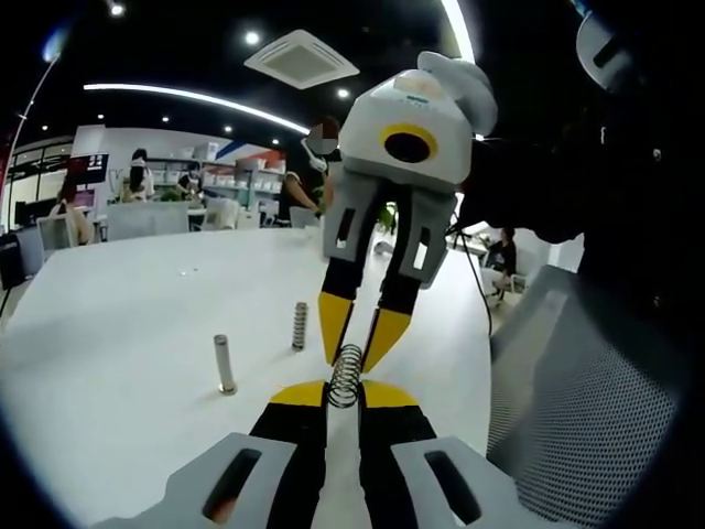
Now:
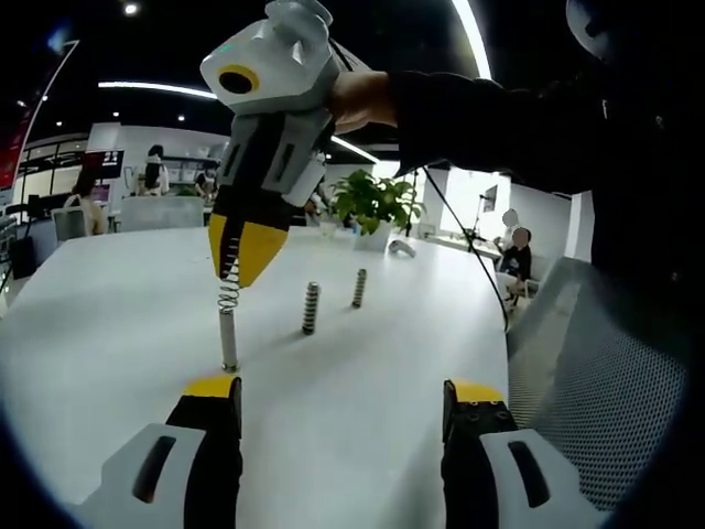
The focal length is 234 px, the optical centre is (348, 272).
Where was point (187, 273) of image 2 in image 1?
[177, 287]
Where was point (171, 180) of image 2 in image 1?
[155, 182]
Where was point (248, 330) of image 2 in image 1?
[241, 347]
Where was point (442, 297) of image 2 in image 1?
[427, 301]
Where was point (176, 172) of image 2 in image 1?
[161, 174]
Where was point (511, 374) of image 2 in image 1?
[495, 379]
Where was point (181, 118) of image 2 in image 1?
[165, 119]
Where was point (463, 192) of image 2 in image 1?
hidden
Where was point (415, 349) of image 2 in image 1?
[401, 360]
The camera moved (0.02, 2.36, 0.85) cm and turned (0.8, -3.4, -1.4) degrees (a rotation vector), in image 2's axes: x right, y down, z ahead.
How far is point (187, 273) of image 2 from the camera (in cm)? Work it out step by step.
Match in image 1: (177, 287)
Lens distortion: too large to triangulate
Estimated depth: about 35.9 cm
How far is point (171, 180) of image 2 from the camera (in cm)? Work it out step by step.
Match in image 1: (155, 182)
Lens distortion: too large to triangulate
Estimated depth: about 310.1 cm
